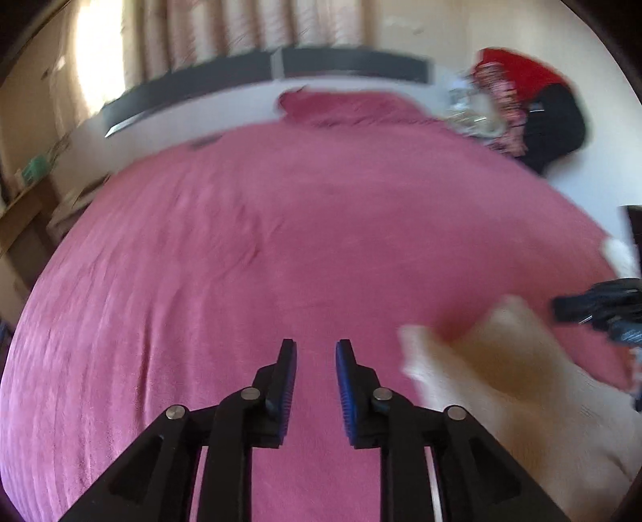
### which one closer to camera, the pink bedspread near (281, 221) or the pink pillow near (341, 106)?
the pink bedspread

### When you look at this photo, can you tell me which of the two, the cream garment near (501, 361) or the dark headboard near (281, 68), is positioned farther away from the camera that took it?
the dark headboard

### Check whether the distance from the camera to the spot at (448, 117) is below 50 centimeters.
no

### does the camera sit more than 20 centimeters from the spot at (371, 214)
yes

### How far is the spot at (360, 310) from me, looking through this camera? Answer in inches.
8.6 inches

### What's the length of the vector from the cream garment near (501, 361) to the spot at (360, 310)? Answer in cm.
14.3 centimeters

